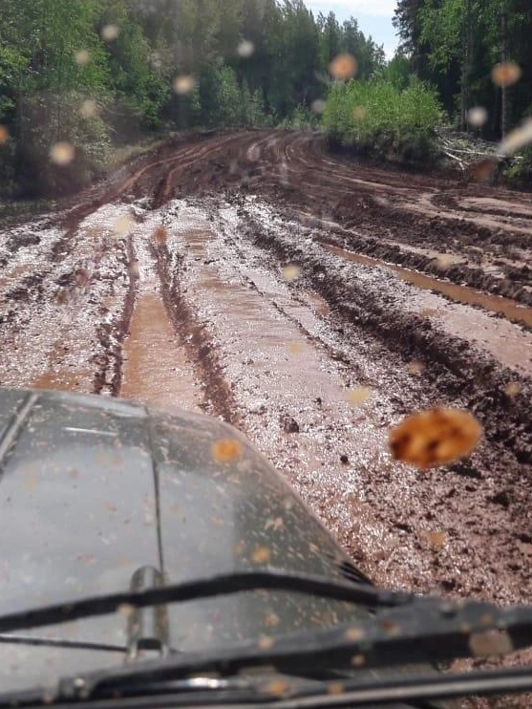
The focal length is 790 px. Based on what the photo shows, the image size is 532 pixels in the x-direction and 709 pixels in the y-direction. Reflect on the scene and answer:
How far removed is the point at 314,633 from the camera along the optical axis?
53.3 inches

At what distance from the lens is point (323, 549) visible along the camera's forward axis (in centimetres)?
246

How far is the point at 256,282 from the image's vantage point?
11.3 m

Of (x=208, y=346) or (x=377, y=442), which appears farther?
(x=208, y=346)

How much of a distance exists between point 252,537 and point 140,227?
14.5 meters

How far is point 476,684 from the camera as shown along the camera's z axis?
132cm

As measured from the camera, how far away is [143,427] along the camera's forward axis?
2752 mm

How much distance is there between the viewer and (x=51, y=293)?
10378 mm

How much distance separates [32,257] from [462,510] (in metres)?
9.67

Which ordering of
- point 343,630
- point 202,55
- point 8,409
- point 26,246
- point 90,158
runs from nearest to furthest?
1. point 343,630
2. point 8,409
3. point 26,246
4. point 90,158
5. point 202,55

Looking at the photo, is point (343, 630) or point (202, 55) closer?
point (343, 630)

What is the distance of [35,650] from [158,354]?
680 centimetres

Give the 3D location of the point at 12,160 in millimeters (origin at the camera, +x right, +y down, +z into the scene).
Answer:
(-7211, -5539, 22191)

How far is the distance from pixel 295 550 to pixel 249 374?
5.13m

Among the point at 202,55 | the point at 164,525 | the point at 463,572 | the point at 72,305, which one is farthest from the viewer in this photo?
the point at 202,55

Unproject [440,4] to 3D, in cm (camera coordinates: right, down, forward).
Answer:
(798, -1599, 3569)

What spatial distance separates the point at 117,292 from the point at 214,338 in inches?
108

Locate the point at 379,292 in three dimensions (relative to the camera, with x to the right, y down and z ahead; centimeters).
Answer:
(143, -78, 986)

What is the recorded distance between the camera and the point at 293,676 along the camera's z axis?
1467 millimetres

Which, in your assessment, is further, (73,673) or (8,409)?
(8,409)

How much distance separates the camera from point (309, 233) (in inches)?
584

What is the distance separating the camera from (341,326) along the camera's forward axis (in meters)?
9.10

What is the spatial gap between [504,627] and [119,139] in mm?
40732
